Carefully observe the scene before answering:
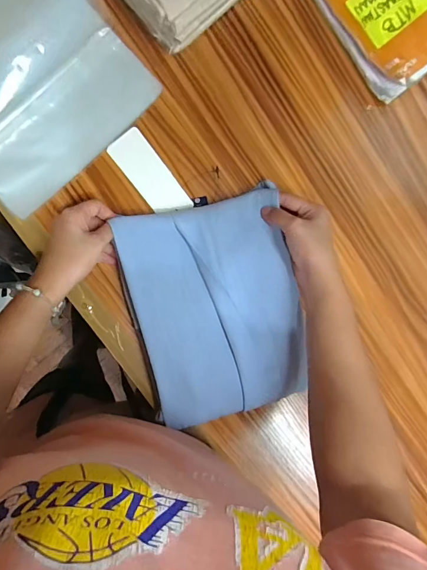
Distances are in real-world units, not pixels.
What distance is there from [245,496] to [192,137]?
0.398 m

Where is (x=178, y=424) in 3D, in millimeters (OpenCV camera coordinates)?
(-43, 169, 437)

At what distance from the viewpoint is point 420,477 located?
54.9 cm

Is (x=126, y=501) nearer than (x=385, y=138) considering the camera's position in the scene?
Yes

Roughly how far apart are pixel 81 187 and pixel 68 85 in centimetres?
12.3

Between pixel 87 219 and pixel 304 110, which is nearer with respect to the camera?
pixel 87 219

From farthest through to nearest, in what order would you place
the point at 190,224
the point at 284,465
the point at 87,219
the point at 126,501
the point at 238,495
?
1. the point at 284,465
2. the point at 190,224
3. the point at 87,219
4. the point at 238,495
5. the point at 126,501

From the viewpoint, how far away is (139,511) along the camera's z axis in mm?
207

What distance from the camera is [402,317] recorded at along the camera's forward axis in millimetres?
544

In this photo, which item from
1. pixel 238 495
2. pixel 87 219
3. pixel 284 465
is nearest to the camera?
pixel 238 495

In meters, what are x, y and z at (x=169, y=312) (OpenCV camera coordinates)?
(-0.053, 0.033, 0.431)

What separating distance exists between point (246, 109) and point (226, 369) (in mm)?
327

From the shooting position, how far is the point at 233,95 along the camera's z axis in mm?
479

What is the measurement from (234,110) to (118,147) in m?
0.153

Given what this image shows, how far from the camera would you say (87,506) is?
192mm

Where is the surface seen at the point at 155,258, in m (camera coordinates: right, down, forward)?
(-0.069, -0.030, 0.428)

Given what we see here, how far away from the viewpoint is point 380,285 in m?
0.533

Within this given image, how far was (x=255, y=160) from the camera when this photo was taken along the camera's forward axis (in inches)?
19.29

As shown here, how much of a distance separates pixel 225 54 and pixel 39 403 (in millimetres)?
529

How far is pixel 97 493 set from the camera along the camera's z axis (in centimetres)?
20.1

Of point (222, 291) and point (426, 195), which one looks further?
point (426, 195)

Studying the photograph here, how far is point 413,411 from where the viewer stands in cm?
54.7

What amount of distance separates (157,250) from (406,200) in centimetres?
35.1
